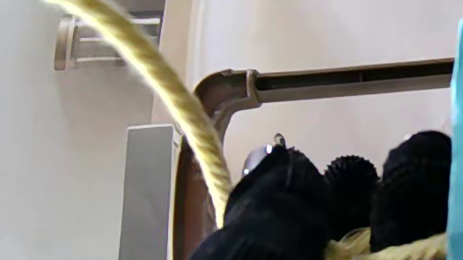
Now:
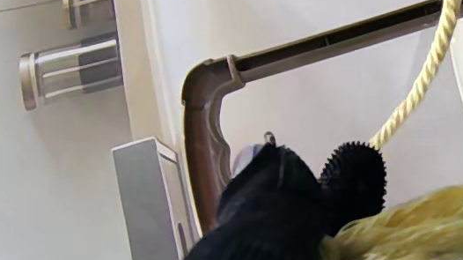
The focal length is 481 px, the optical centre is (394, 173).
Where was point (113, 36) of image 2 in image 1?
[159, 15]
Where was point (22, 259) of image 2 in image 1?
[11, 219]
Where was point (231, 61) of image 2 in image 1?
[251, 77]
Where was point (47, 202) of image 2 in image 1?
[50, 166]
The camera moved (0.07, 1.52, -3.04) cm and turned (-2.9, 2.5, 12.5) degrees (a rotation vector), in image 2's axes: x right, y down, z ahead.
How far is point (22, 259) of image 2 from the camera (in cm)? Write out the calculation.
In image 1: (11, 219)
Lens distortion: small
Corrected for the turn = (11, 219) rotated by (2.9, -2.5, -12.5) degrees = (-4, 282)
Shift in x = -4 − 22 = -26 px
Pixels from centre = -4 − 394 = -398 px
Depth = (focal length × move right − pixels from centre × move ahead) ÷ shift = (481 × 0.07 − (-398) × (-3.04)) ÷ (-26) = (33.67 − 1209.92) ÷ (-26) = -1176.25 ÷ (-26) = 45.2 cm
